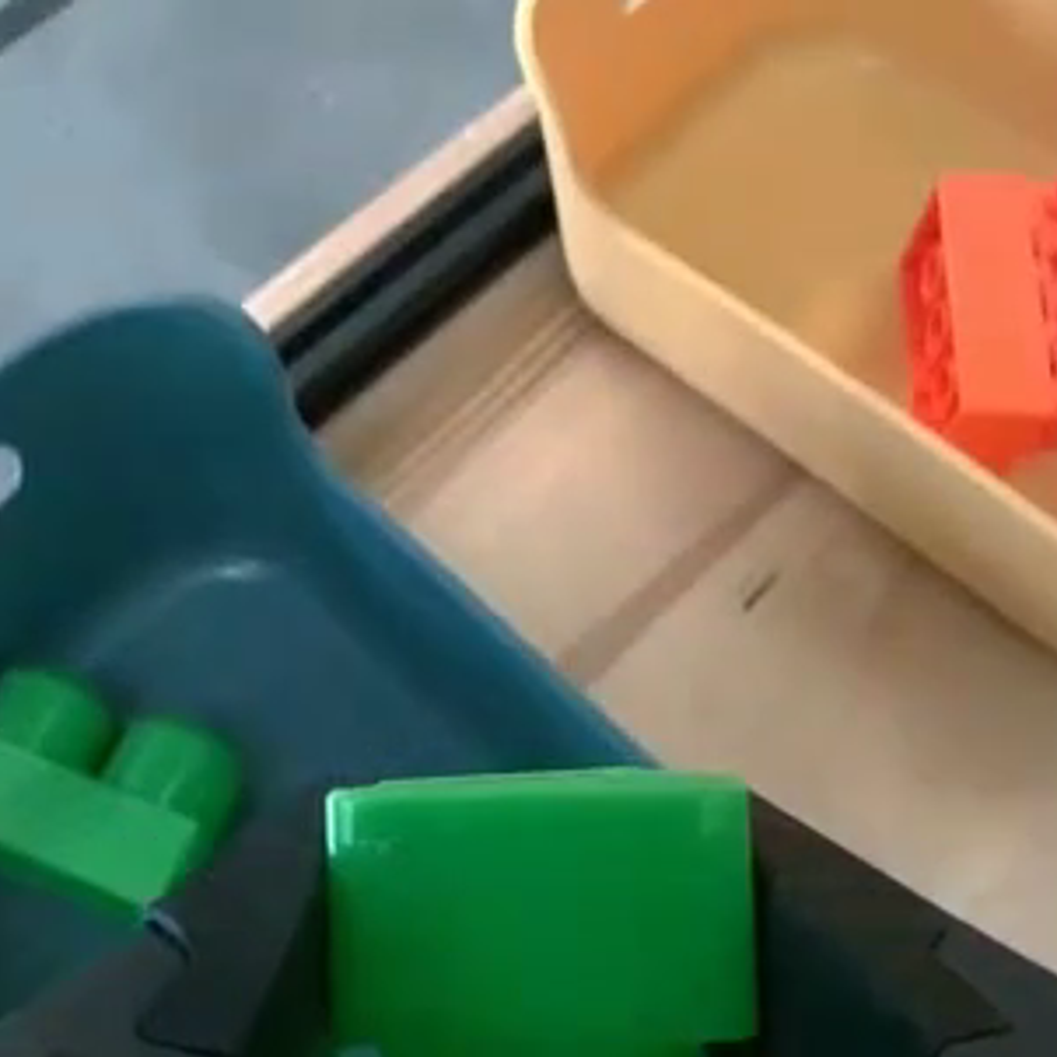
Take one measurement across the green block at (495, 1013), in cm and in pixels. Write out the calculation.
Actual size ~ 3.0 cm
Opposite edges: (334, 1013), (757, 1013)
Size in pixels = 757 - 334 = 423 px
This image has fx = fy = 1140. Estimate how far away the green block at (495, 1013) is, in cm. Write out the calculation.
Depth = focal length * actual size / size in pixels = 1140 * 3.0 / 423 = 8.1 cm
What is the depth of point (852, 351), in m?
0.281
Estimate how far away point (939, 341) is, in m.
0.257
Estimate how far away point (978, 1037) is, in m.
0.061
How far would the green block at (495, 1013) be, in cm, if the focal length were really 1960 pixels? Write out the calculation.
Depth = focal length * actual size / size in pixels = 1960 * 3.0 / 423 = 13.9 cm
